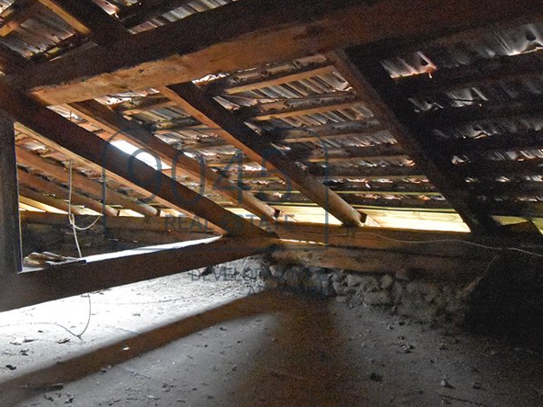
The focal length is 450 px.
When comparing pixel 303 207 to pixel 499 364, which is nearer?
pixel 499 364

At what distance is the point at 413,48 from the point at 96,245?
22.4 feet

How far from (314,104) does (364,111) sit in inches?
13.1

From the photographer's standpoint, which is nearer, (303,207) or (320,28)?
(320,28)

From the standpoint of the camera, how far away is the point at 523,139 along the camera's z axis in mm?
2942

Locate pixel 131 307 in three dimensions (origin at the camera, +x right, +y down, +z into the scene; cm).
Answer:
(-151, 111, 464)

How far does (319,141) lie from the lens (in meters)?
3.55

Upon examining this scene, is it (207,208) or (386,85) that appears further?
(207,208)

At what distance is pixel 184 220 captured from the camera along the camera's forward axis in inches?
259

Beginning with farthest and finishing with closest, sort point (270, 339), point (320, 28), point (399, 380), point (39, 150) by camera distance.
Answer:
point (39, 150), point (270, 339), point (399, 380), point (320, 28)

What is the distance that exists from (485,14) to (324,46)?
0.54m

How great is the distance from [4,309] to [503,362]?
3.36 meters

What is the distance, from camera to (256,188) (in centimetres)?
484

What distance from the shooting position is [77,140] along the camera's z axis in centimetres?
299

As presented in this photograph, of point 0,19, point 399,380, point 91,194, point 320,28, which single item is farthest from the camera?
point 91,194

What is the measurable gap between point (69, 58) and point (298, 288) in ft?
12.0

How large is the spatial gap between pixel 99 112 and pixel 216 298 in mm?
2591

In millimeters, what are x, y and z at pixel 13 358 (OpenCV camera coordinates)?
(-1950, 1171, 3129)

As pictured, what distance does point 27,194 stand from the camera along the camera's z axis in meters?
6.85

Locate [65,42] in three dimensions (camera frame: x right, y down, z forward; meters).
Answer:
(-1.30, -1.01, 2.62)

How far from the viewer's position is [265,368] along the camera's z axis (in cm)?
319

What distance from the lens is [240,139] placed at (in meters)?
3.29

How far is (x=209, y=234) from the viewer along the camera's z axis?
21.5ft
